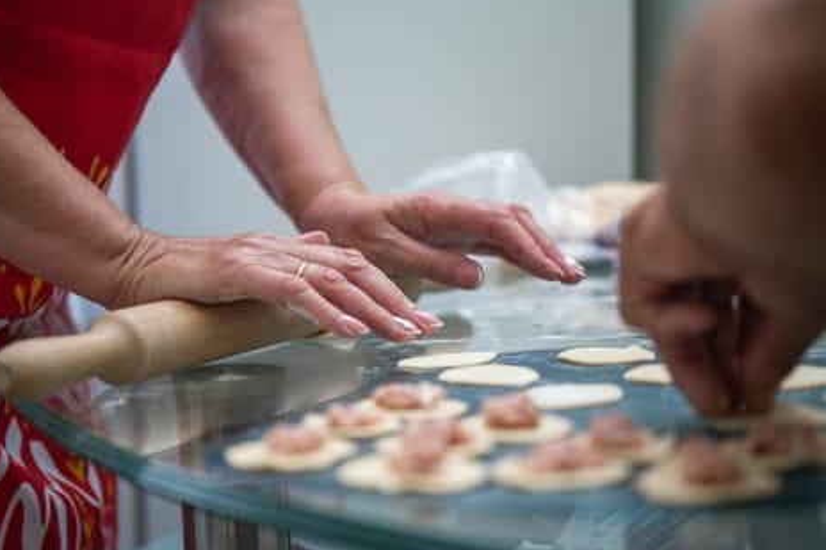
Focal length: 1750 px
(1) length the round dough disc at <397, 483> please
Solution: Approximately 7.0 centimeters.
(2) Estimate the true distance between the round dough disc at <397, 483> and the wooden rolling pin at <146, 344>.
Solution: Close to 23.5 centimeters.
